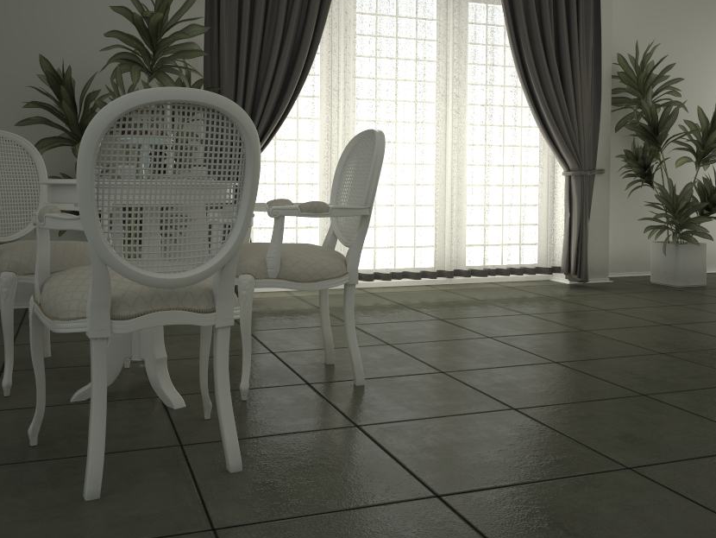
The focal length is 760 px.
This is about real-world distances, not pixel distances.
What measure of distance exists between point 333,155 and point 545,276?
2.30 m

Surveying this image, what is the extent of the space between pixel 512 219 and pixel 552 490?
4317mm

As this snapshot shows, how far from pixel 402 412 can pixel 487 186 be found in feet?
11.6

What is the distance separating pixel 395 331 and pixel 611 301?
1976mm

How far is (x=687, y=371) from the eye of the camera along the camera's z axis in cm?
343

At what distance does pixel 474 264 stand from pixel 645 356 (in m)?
2.48

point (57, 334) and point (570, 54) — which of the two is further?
point (570, 54)

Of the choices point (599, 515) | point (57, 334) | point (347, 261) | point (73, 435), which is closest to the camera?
point (599, 515)

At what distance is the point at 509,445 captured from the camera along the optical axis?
2456 millimetres

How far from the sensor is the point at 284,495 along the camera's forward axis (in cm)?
206

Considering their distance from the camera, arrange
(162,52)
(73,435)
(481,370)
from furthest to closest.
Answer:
1. (162,52)
2. (481,370)
3. (73,435)

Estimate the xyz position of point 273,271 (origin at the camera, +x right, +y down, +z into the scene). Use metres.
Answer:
(-0.32, 0.01, 2.91)

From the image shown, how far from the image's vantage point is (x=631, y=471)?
224cm

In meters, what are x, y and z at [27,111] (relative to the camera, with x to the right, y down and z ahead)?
(-2.17, -1.03, 4.91)

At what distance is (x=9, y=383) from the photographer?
2950 mm

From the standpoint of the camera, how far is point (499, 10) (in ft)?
19.6

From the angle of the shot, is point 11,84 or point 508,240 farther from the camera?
point 508,240

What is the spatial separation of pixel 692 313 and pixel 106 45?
168 inches

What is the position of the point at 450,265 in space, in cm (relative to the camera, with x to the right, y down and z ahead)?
(73, -3, 598)

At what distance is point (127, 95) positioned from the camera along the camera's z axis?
6.04 ft

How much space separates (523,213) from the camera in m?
6.16

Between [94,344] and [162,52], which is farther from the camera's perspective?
[162,52]

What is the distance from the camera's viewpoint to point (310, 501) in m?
2.02
